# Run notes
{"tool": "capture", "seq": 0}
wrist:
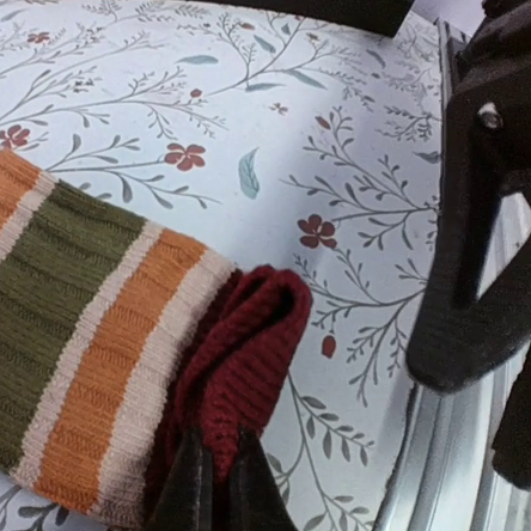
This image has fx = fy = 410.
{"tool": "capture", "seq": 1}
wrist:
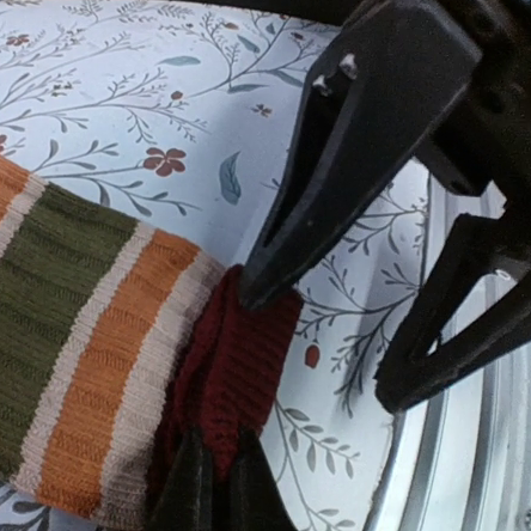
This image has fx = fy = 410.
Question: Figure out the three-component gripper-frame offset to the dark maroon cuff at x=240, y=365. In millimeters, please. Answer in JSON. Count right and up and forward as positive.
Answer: {"right_mm": 5, "up_mm": 18, "forward_mm": 11}

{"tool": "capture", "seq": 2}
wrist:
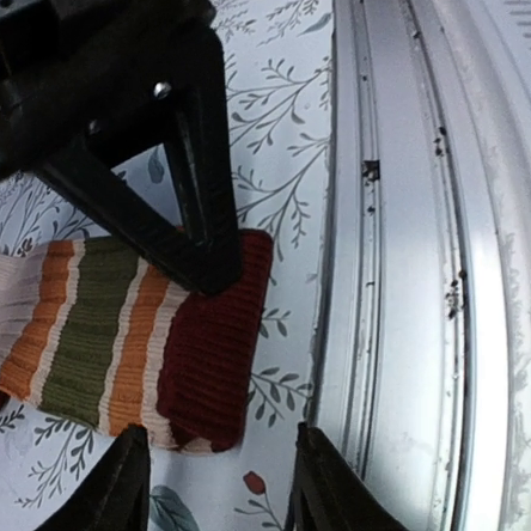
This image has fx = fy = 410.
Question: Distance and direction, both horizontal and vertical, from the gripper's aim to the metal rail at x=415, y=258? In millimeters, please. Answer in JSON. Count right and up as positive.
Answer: {"right_mm": 66, "up_mm": 27}

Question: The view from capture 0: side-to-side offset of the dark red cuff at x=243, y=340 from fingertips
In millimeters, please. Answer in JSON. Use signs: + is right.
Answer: {"right_mm": 5}

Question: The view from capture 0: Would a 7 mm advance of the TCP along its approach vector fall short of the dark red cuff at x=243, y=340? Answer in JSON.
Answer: {"estimate": true}

